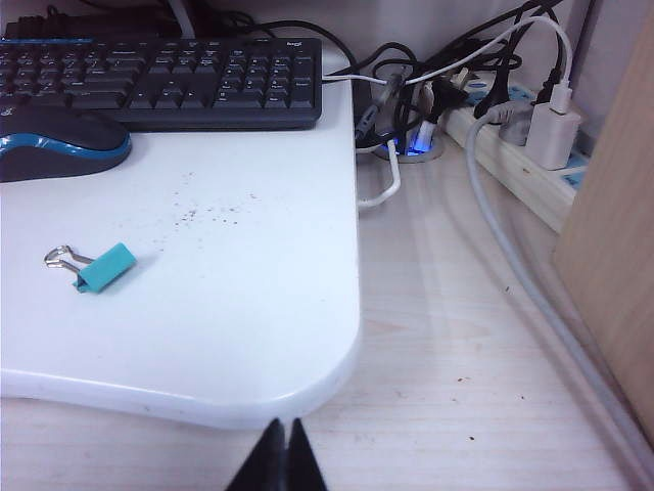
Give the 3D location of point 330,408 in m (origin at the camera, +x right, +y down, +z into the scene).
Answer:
(-0.001, 0.084, 0.238)

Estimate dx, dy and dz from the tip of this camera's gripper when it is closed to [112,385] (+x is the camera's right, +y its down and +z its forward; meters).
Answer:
(-0.077, 0.018, 0.088)

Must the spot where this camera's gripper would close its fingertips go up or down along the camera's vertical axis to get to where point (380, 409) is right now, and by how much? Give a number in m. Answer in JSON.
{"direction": "down", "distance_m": 0.047}

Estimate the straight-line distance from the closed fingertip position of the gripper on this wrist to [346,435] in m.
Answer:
0.143

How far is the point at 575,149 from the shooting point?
1.195 feet

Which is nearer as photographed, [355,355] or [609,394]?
[355,355]

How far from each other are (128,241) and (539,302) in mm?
244

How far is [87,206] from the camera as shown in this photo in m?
0.279

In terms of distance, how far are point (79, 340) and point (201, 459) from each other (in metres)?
0.077

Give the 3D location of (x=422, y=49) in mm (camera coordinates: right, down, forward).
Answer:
(105, -229, 550)

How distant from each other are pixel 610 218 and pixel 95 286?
0.265m

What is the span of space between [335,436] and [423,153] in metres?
0.300

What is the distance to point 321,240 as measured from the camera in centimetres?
25.4

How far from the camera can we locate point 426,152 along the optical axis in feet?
1.482

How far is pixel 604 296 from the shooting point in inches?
10.09

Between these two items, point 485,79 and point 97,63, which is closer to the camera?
point 97,63

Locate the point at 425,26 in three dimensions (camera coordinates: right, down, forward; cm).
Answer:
(10.6, -24.9, 53.5)

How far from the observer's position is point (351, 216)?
27.2 cm

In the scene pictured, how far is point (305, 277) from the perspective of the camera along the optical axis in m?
0.231

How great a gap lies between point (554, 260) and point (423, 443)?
0.164m

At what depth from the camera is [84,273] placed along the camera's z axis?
21.3 centimetres

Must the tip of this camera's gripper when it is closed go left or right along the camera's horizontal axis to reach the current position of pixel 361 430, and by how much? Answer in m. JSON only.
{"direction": "right", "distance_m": 0.023}

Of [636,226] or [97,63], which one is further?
[97,63]

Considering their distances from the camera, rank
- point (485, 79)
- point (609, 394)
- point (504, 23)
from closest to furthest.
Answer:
point (609, 394) < point (485, 79) < point (504, 23)

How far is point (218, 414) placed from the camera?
7.00 inches

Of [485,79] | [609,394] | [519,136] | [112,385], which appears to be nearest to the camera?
[112,385]

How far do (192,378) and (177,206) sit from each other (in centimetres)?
12.7
